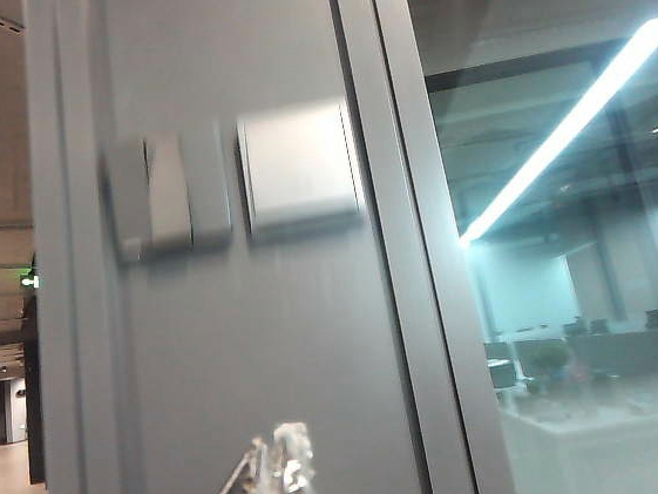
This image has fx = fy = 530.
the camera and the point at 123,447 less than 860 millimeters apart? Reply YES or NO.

YES

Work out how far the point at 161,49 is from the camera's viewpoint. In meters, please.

0.472

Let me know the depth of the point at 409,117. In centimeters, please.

42.2

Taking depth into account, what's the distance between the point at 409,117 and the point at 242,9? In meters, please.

0.191

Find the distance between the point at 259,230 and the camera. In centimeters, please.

41.7

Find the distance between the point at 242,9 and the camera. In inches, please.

18.9

